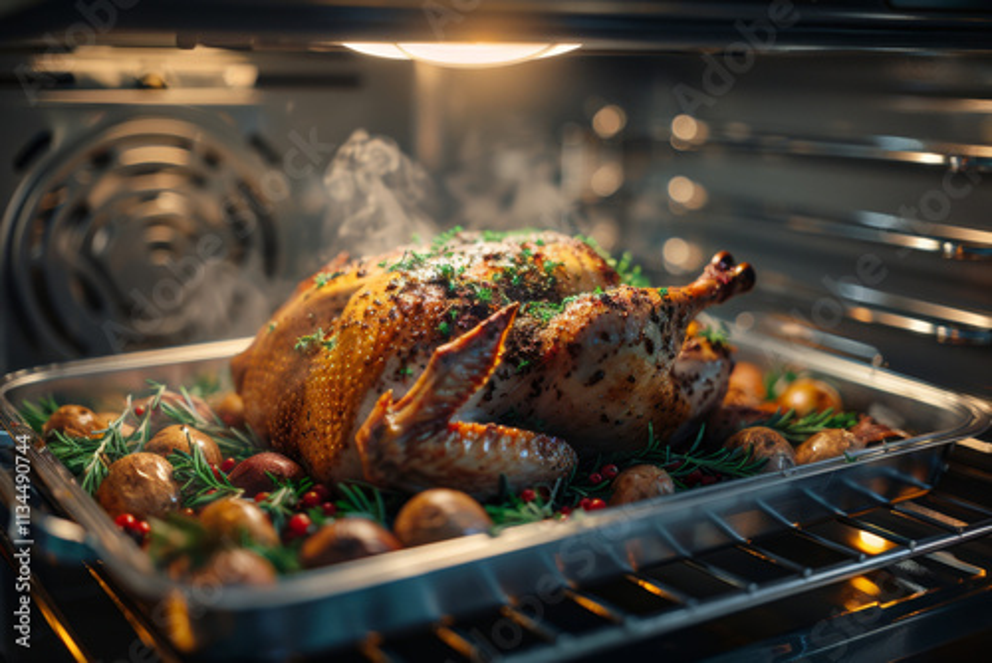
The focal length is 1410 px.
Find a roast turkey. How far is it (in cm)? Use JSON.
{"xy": [483, 364], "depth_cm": 78.6}
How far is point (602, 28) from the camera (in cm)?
70.5
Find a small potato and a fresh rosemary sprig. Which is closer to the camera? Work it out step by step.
Small potato: at (439, 517), depth ≈ 73.4 cm
Fresh rosemary sprig: at (671, 463), depth ≈ 87.6 cm
Depths: 73.4 < 87.6
Closer to the camera: small potato
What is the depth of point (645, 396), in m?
0.867
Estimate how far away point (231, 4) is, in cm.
63.3
